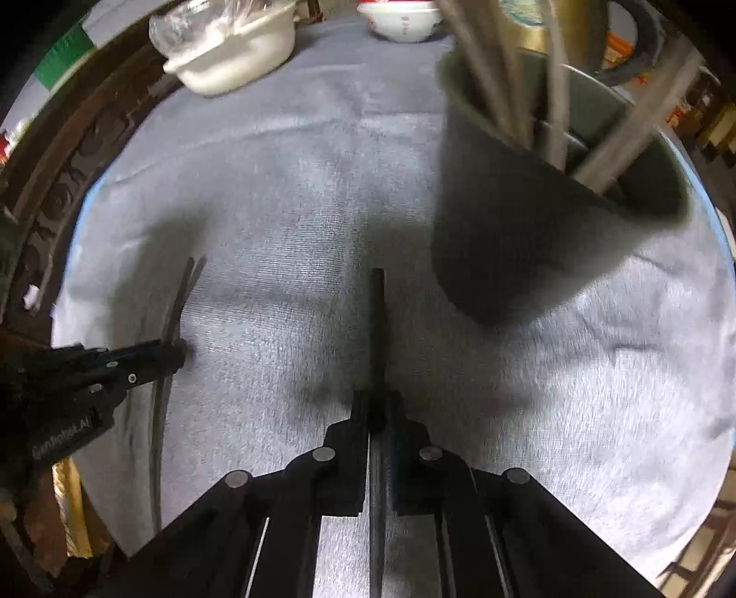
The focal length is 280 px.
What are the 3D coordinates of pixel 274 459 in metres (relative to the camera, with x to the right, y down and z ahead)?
(-0.050, 0.069, 0.128)

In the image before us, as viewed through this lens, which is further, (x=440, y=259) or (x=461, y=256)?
(x=440, y=259)

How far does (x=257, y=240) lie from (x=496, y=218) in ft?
0.462

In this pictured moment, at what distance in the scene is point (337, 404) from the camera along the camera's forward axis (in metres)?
0.131

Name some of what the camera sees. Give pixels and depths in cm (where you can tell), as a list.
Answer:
- black rod-like utensil (377, 322): 13.6 cm
- dark grey utensil cup (520, 229): 5.9 cm
- red-and-white bowl (400, 23)

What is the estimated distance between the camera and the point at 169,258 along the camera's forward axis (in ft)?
0.547

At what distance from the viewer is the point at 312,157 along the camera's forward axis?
0.169 m

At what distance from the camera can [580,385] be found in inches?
4.47

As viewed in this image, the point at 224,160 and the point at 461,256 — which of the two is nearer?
the point at 461,256

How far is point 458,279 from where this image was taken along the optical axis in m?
0.112

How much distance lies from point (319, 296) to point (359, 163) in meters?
0.093

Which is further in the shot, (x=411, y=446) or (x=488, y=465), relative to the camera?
(x=488, y=465)

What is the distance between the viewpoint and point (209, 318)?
0.491 ft

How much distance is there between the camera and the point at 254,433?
5.20 inches

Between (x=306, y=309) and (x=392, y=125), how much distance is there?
0.483 feet

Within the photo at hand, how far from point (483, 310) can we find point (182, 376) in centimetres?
17.2

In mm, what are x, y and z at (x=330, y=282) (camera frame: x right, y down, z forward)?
(-22, -22, 144)

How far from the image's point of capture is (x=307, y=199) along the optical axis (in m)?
0.160
